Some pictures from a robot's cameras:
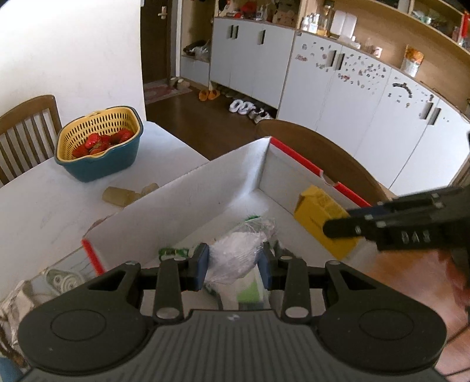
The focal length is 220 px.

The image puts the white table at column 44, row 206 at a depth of 0.31 m.
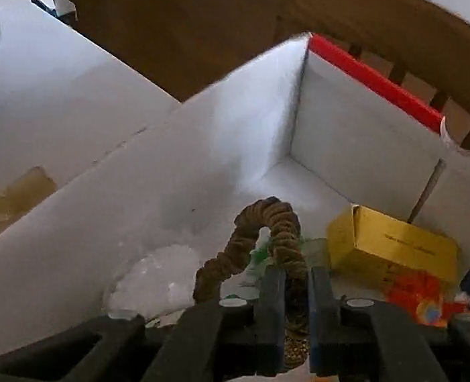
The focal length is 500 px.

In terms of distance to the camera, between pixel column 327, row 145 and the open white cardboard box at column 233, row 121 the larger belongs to pixel column 327, row 145.
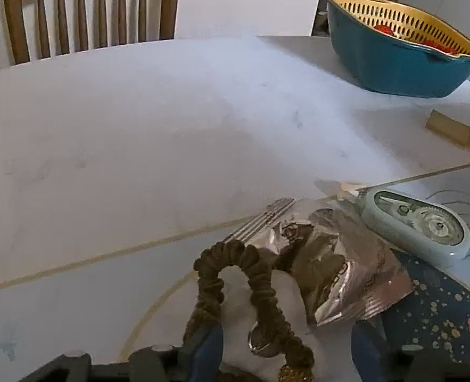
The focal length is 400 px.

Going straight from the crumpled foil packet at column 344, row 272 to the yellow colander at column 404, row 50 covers 0.27 m.
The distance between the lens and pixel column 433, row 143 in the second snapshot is 0.26 m.
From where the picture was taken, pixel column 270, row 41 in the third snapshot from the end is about 1.60 m away.
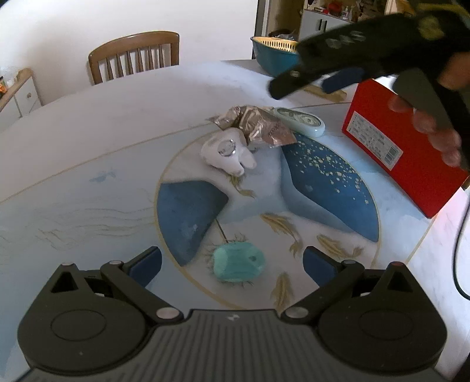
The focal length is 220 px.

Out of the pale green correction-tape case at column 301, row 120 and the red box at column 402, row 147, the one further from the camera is the pale green correction-tape case.
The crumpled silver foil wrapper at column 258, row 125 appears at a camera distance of 0.23 m.
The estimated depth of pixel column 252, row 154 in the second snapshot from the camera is 0.32 m.
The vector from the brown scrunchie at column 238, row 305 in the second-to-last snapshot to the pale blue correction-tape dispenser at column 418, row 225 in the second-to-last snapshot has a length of 0.15 m.
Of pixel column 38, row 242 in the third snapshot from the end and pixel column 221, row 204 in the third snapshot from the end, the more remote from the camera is pixel column 221, row 204 in the third snapshot from the end.
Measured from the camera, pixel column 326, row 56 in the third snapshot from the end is 0.28 m away.
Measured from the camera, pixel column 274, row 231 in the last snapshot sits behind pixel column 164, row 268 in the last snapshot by 0.03 m.
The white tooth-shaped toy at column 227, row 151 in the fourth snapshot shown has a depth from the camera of 0.22 m.
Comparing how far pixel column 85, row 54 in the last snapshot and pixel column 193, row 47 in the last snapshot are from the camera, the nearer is pixel column 85, row 54 in the last snapshot.
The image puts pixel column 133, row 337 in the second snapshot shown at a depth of 0.09 m.
